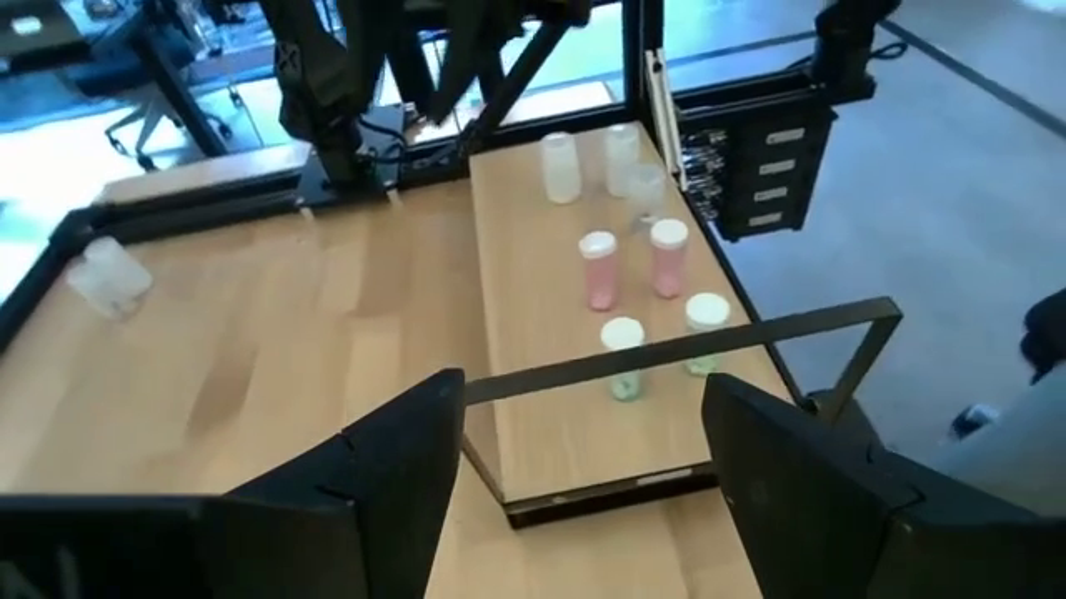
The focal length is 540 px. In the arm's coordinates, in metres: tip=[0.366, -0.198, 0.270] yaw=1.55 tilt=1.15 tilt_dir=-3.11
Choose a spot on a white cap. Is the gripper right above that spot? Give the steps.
White cap: pixel (623, 331)
Going straight down, the gripper lands: below the picture
Gap right in the picture: about 0.024 m
Gap up in the picture: about 0.164 m
Picture right, in the arm's axes = (cos(yaw), sin(yaw)) = (cos(1.55), sin(1.55)) = (0.021, 1.000)
Picture up, in the arm's axes = (-sin(yaw), cos(yaw)) = (-1.000, 0.021)
Move = gap right * picture right + gap up * picture up = 0.024 * (0.021, 1.000) + 0.164 * (-1.000, 0.021) = (-0.163, 0.027) m
Target = tip + move = (0.366, -0.198) + (-0.163, 0.027) = (0.203, -0.171) m
Length of the move = sqrt((-0.163)^2 + 0.027^2) = 0.165 m
Lined up (within 0.02 m)? 0.165 >= 0.02, so no
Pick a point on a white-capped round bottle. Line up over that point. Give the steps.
White-capped round bottle: pixel (705, 306)
Going straight down, the gripper lands: below the picture
Gap right in the picture: about 0.076 m
Gap up in the picture: about 0.177 m
Picture right, in the arm's axes = (cos(yaw), sin(yaw)) = (cos(1.55), sin(1.55)) = (0.021, 1.000)
Picture up, in the arm's axes = (-sin(yaw), cos(yaw)) = (-1.000, 0.021)
Move = gap right * picture right + gap up * picture up = 0.076 * (0.021, 1.000) + 0.177 * (-1.000, 0.021) = (-0.175, 0.080) m
Target = tip + move = (0.366, -0.198) + (-0.175, 0.080) = (0.191, -0.118) m
Length of the move = sqrt((-0.175)^2 + 0.080^2) = 0.192 m
Lined up before moving (within 0.02 m)? 0.192 >= 0.02, so no
